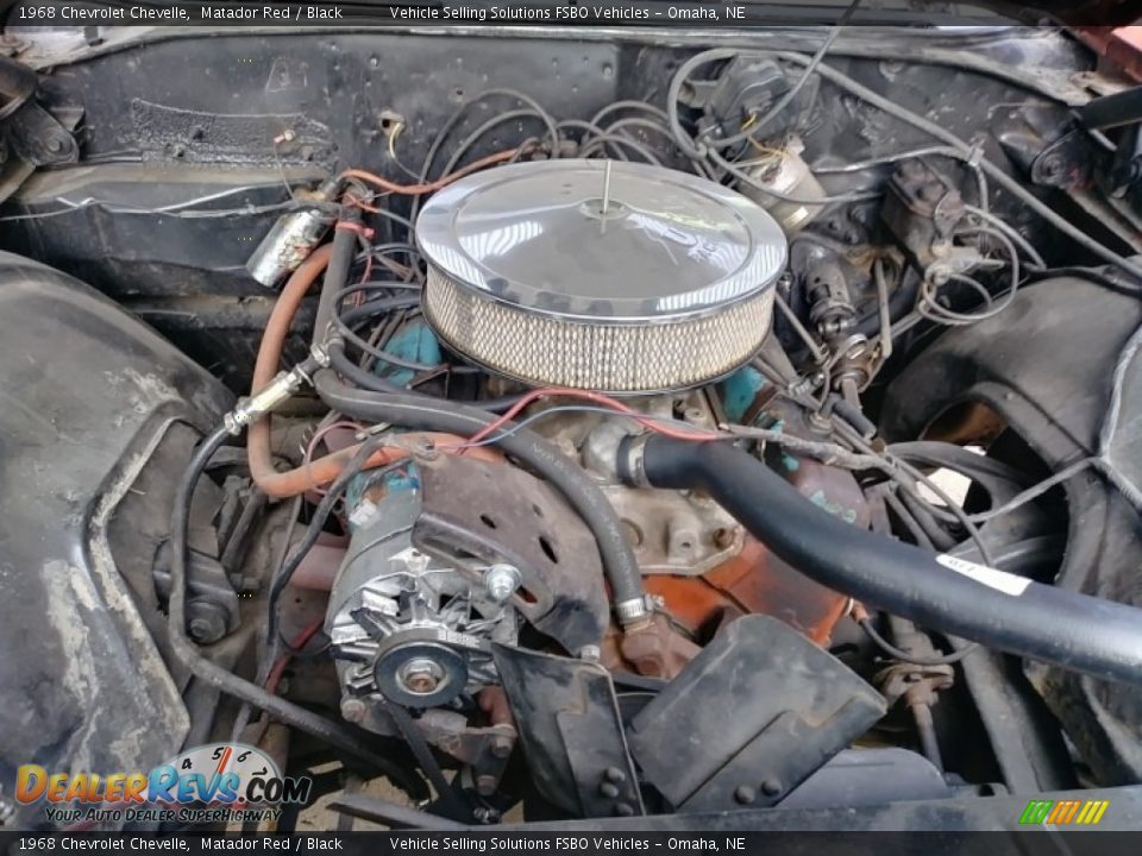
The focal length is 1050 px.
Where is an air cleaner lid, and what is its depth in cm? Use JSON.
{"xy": [602, 239], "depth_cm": 94.7}
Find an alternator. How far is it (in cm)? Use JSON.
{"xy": [409, 608], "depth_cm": 88.8}
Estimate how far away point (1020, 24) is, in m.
1.410
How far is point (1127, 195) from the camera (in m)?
1.304
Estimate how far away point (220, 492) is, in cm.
120.4
